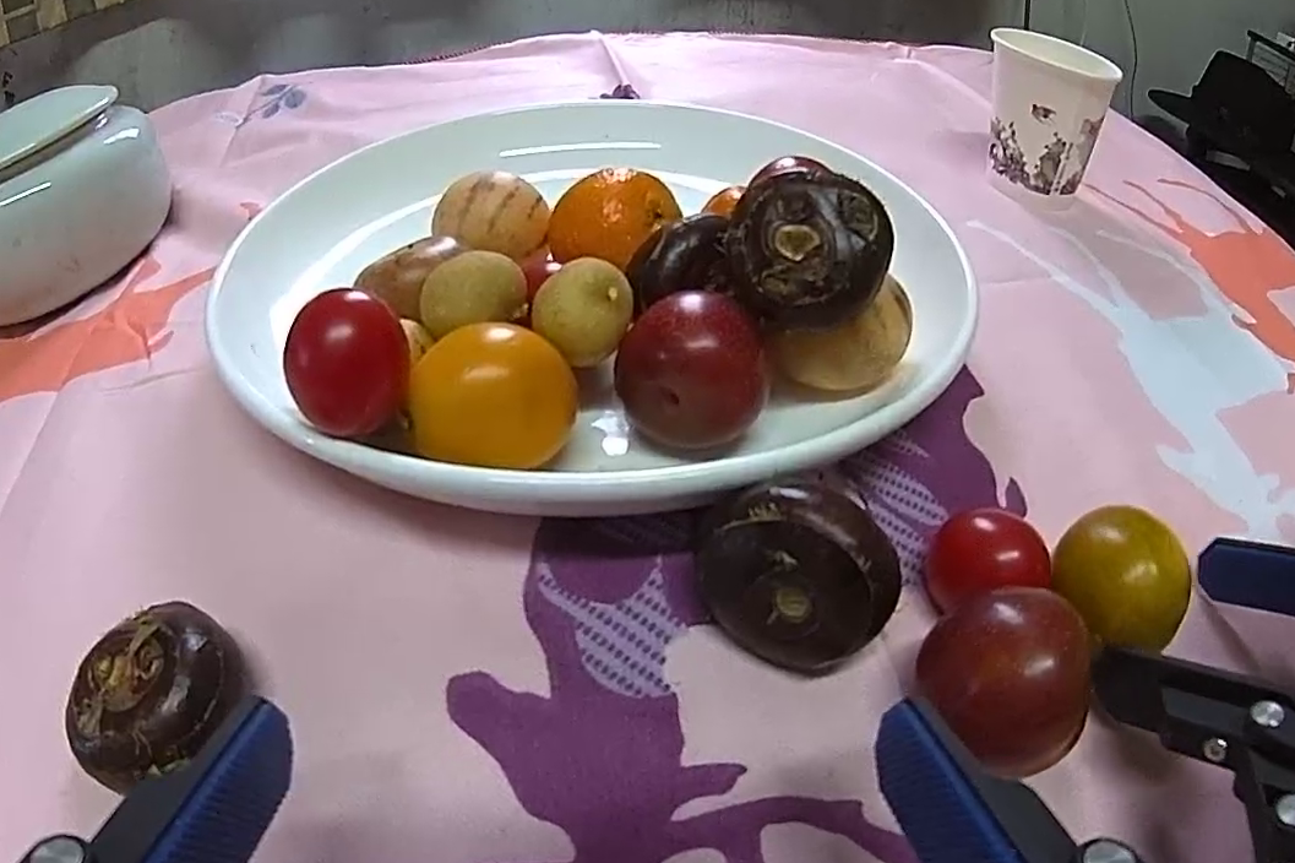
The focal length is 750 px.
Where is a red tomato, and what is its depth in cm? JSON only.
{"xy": [344, 361], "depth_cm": 15.2}
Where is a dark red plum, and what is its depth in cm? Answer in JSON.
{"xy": [690, 370], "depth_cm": 17.4}
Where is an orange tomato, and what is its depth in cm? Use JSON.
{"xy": [494, 394], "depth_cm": 16.8}
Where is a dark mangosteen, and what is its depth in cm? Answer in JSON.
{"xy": [812, 234], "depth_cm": 17.0}
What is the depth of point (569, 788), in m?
0.140
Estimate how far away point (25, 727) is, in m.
0.143
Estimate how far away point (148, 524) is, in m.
0.188
